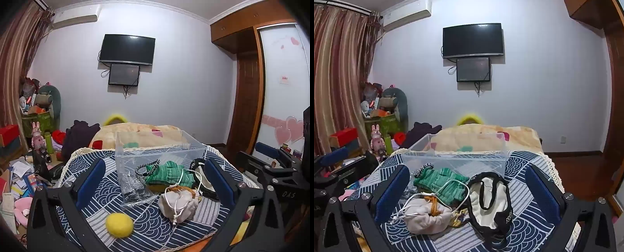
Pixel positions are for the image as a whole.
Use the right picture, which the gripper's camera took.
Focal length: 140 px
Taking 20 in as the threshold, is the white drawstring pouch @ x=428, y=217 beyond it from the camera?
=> no
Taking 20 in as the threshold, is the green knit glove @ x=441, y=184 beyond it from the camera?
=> no
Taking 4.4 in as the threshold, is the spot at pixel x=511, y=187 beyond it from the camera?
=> yes
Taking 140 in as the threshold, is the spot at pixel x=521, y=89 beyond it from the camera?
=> no
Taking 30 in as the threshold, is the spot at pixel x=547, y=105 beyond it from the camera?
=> yes
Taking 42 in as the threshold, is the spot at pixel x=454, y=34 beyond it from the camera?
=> yes
